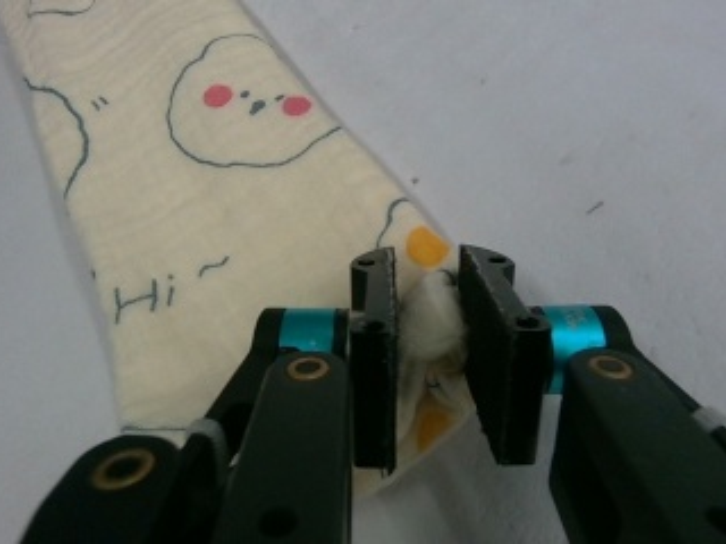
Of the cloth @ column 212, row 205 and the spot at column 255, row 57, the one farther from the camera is the spot at column 255, row 57.
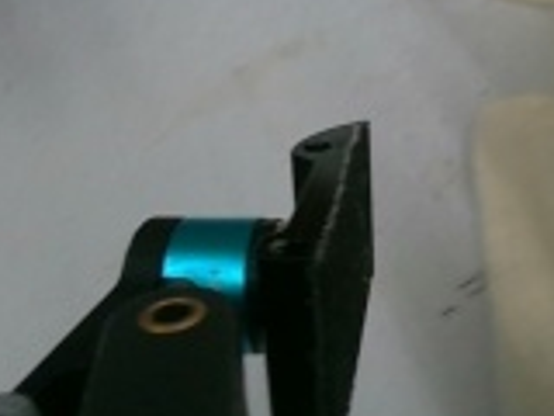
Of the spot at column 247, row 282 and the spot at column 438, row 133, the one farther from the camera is the spot at column 438, row 133.
